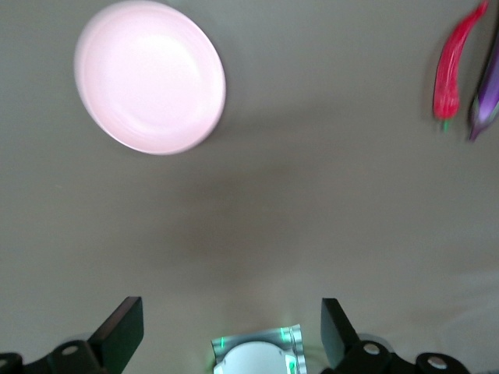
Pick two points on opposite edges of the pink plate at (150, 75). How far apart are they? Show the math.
True size ≈ 21.4 cm
Opposite edges: (92, 19), (207, 135)
Size in pixels = √((207 − 92)² + (135 − 19)²) = 163 px
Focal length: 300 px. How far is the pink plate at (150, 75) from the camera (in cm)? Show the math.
Depth = focal length × true size ÷ size in pixels = 300 × 21.4 ÷ 163 = 39.4 cm
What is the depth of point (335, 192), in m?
0.524
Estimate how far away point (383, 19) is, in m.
0.422
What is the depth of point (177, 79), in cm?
42.9
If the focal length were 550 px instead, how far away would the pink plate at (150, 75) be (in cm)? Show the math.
Depth = focal length × true size ÷ size in pixels = 550 × 21.4 ÷ 163 = 72.2 cm
